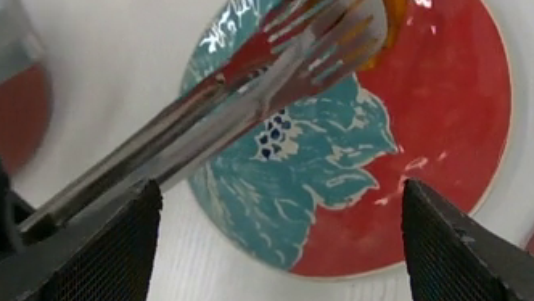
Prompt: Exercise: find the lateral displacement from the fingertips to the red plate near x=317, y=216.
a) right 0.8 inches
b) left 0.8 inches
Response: a)

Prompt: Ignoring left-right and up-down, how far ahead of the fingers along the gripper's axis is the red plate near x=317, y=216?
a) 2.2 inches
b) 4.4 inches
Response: b)

